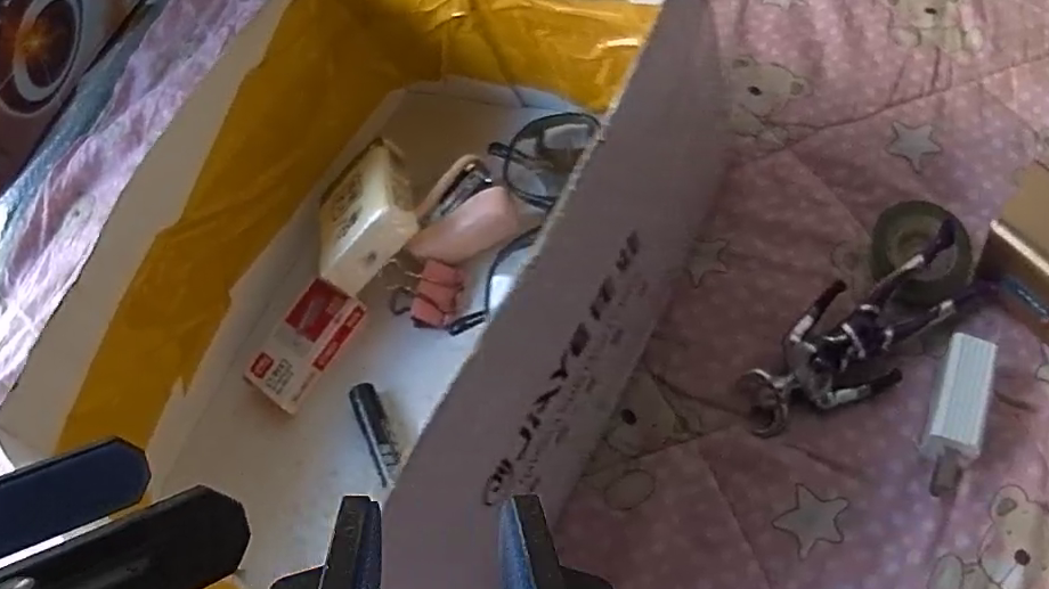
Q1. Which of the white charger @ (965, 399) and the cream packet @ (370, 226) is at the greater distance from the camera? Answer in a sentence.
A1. Between the cream packet @ (370, 226) and the white charger @ (965, 399), the one that lies farther from the camera is the cream packet.

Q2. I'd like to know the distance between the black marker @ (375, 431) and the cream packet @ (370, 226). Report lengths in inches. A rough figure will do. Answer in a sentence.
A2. The cream packet @ (370, 226) lies at a distance from the black marker @ (375, 431) of about 4 in.

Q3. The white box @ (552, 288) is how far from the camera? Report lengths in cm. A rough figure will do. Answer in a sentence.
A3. Looking through the camera, the white box @ (552, 288) is about 20 cm away.

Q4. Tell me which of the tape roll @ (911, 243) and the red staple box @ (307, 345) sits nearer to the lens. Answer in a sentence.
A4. Of the tape roll @ (911, 243) and the red staple box @ (307, 345), the camera is closer to the tape roll.

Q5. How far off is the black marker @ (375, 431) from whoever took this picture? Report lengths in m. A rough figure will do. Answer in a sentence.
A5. The black marker @ (375, 431) sits 0.33 m from the camera.

